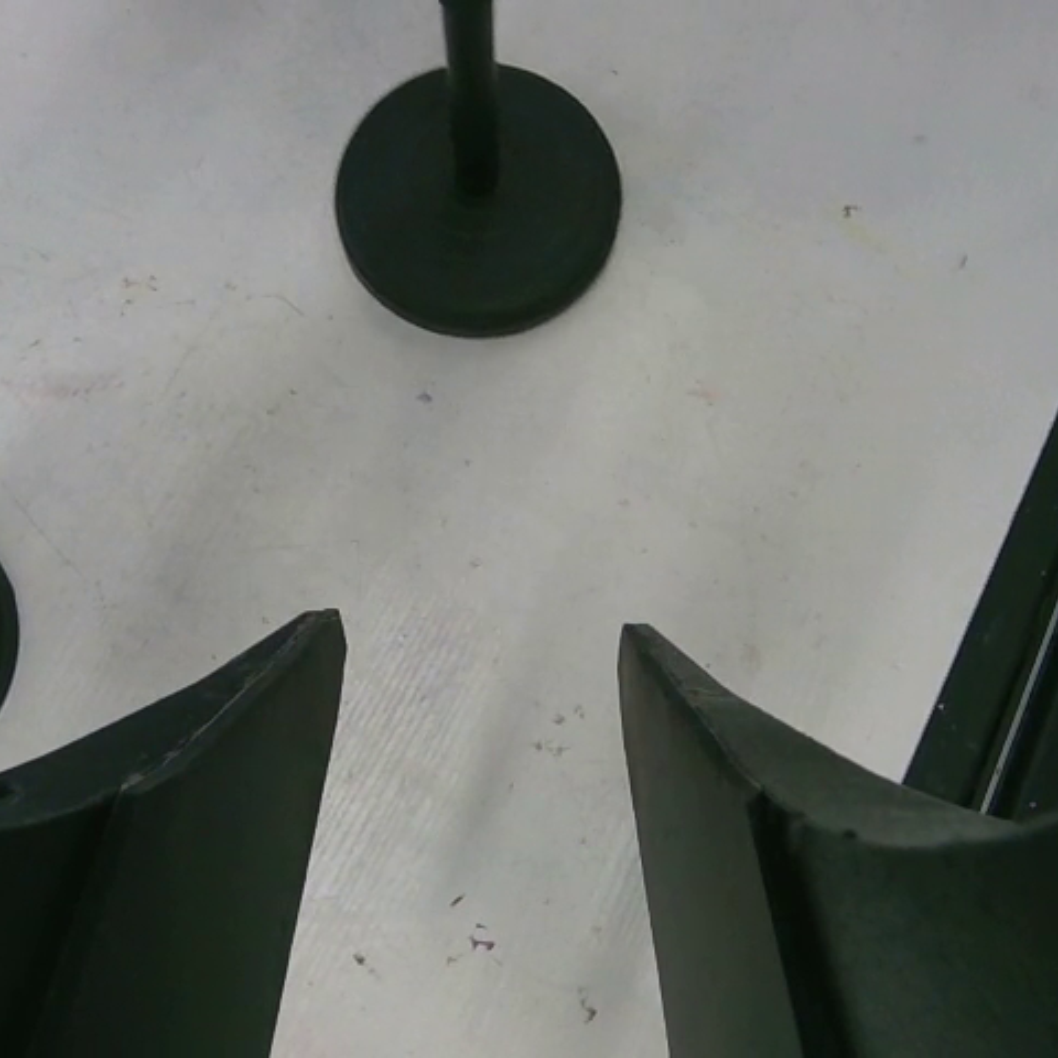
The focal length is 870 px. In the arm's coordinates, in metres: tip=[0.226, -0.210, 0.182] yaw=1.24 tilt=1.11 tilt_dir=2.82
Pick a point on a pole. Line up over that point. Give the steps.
Pole: at (468, 93)
Spot straight below the gripper: (502, 692)
Offset right in the picture ≈ -0.012 m
Offset up in the picture ≈ 0.189 m
Picture right, in the arm's axes = (cos(yaw), sin(yaw)) = (cos(1.24), sin(1.24)) = (0.325, 0.946)
Picture up, in the arm's axes = (-sin(yaw), cos(yaw)) = (-0.946, 0.325)
Move = offset right * picture right + offset up * picture up = -0.012 * (0.325, 0.946) + 0.189 * (-0.946, 0.325) = (-0.183, 0.050) m
New position = tip + move = (0.226, -0.210) + (-0.183, 0.050) = (0.043, -0.160) m
Distance to move = sqrt((-0.183)^2 + 0.050^2) = 0.190 m
Lined up already (within 0.02 m)? 0.190 >= 0.02, so no
